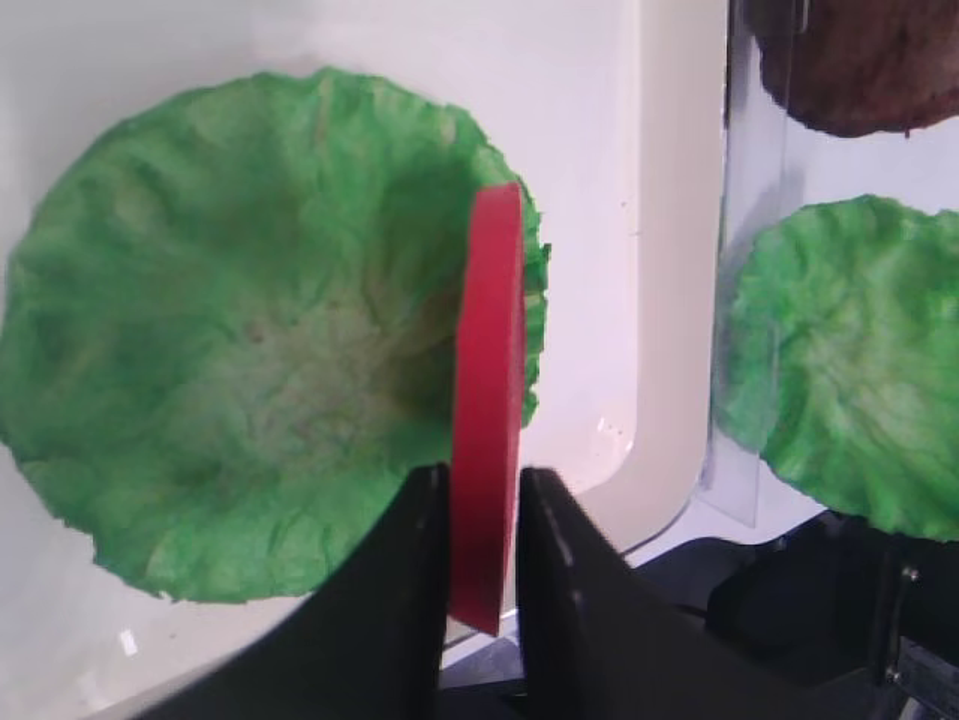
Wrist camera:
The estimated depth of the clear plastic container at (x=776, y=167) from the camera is 10.2 inches.
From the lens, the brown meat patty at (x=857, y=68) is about 8.1 inches away.
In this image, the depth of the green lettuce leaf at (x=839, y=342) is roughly 10.5 inches.
